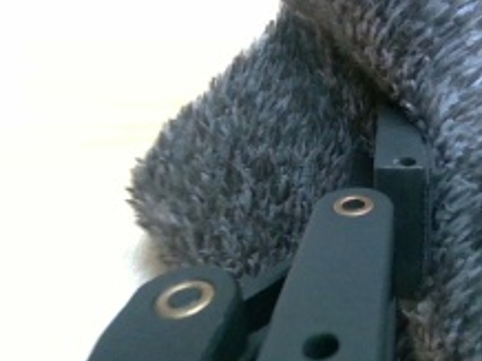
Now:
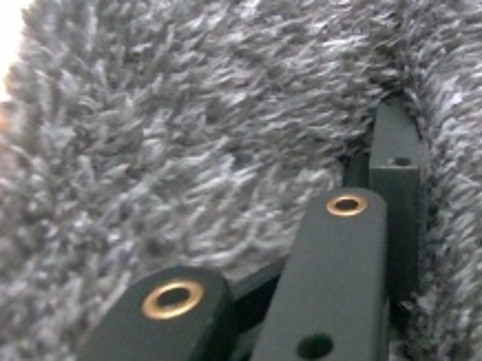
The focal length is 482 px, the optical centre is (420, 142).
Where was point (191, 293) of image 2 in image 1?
on the gripper
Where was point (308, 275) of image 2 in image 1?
on the gripper
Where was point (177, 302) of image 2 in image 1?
on the gripper
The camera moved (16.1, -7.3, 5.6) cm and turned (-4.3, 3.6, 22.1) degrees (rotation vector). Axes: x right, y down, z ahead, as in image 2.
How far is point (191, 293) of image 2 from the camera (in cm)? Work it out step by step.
Match in image 1: it moves with the camera, so can't triangulate
Depth by eye ~ 6.2 cm
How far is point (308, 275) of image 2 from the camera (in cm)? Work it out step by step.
Match in image 1: it moves with the camera, so can't triangulate
Depth by eye ~ 6.2 cm
